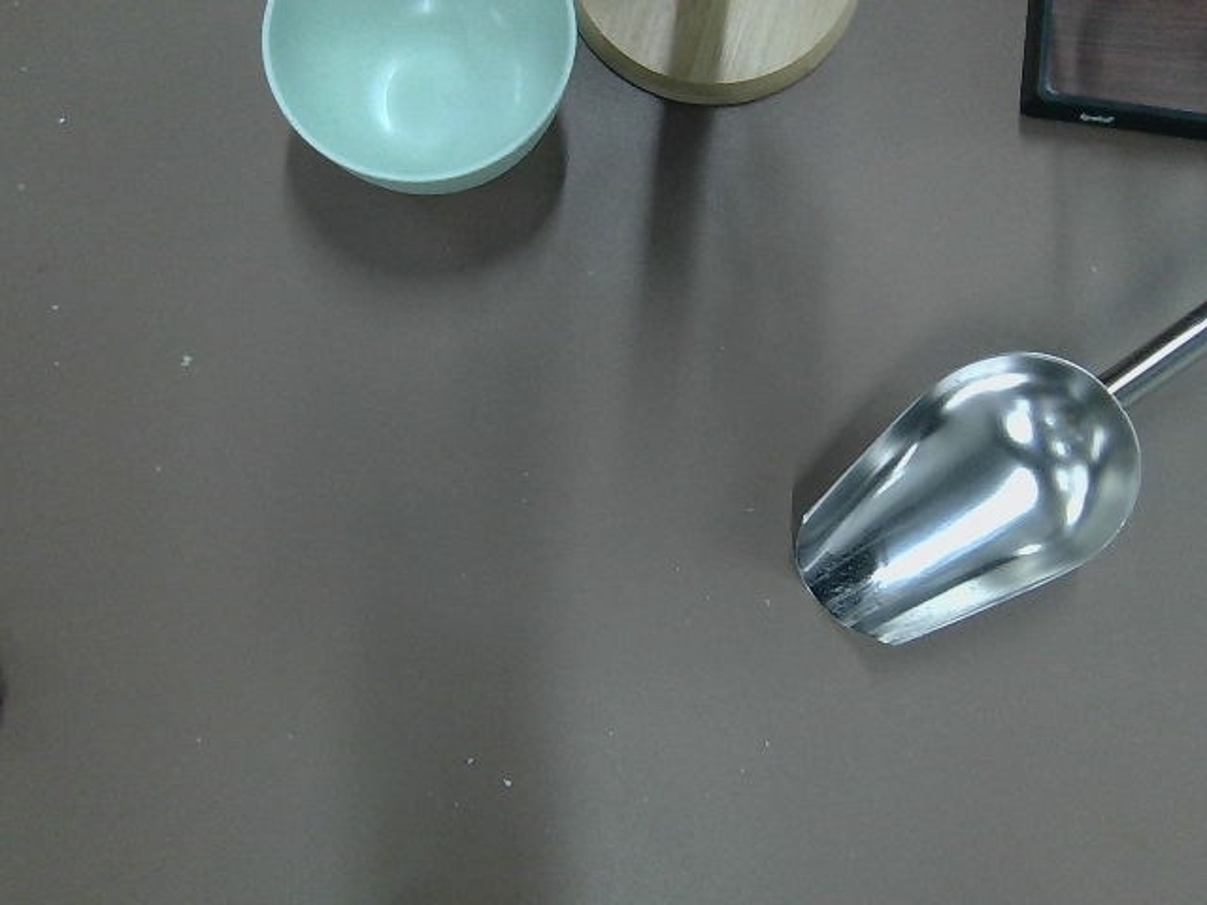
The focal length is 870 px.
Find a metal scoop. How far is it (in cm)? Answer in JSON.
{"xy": [1004, 479], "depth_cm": 38.5}
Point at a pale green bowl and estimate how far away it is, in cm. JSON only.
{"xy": [425, 95], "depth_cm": 41.6}
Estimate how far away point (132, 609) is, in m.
0.399
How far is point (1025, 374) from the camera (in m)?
0.378
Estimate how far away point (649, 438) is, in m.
0.410
